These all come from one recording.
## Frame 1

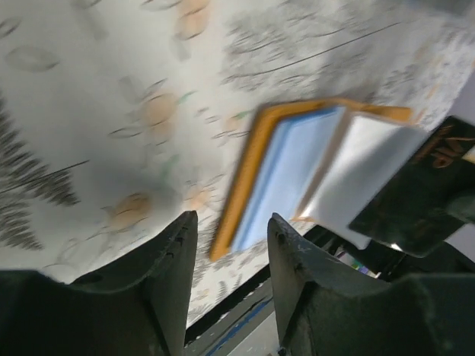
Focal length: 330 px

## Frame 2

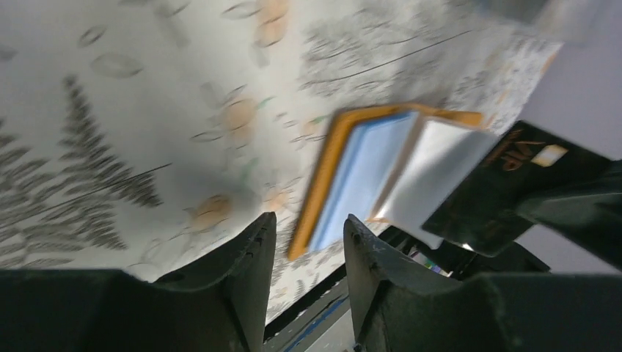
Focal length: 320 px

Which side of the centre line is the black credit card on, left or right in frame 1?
Right

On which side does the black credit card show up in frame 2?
Right

